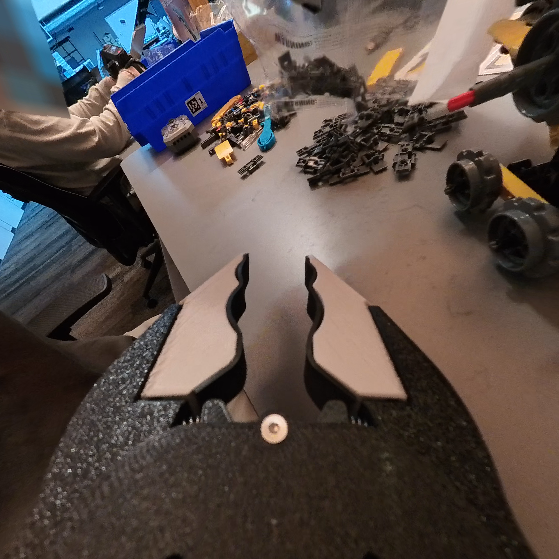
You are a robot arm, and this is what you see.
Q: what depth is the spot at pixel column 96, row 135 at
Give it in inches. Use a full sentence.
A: The estimated depth of the spot at pixel column 96, row 135 from the camera is 32.1 inches.
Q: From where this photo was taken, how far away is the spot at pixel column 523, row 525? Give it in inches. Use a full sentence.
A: From where the picture was taken, the spot at pixel column 523, row 525 is about 3.3 inches away.
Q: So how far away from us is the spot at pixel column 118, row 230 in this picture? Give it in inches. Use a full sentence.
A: The estimated depth of the spot at pixel column 118, row 230 from the camera is 41.2 inches.
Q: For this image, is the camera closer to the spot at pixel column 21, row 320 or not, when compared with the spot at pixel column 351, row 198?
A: No.
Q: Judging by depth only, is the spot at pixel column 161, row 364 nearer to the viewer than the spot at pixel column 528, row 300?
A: Yes.
